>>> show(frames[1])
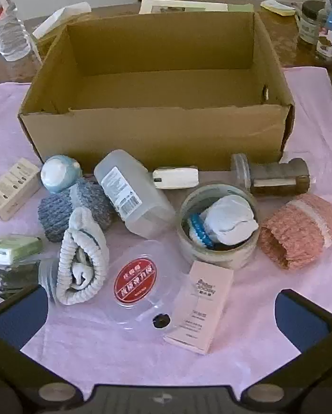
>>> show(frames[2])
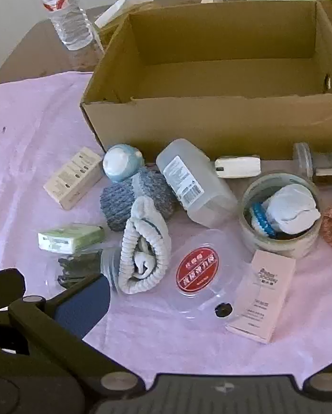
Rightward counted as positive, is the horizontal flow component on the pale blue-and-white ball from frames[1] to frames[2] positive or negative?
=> positive
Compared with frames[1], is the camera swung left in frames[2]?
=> yes
